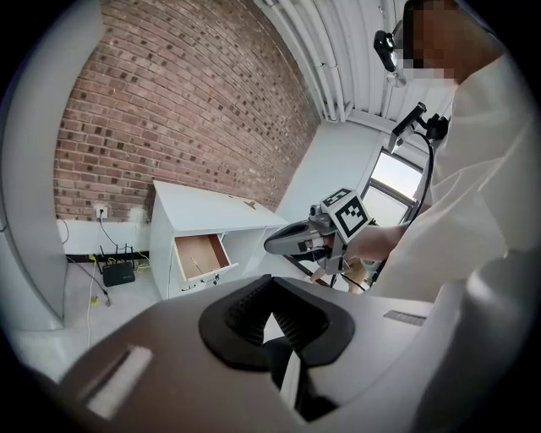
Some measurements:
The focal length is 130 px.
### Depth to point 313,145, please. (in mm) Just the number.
2110

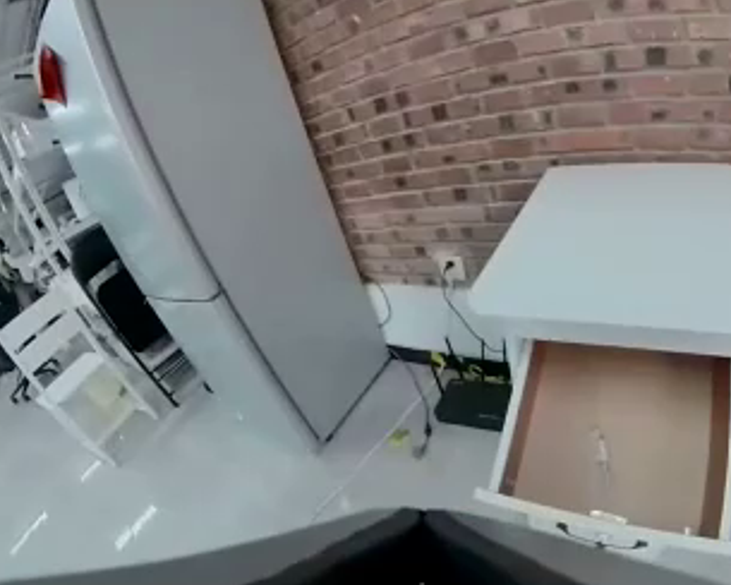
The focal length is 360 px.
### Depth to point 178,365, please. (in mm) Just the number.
1996

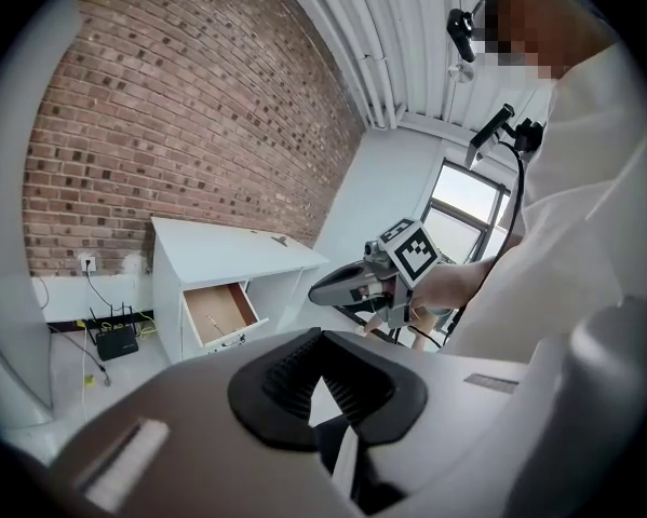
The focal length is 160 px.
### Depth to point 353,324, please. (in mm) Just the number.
2167

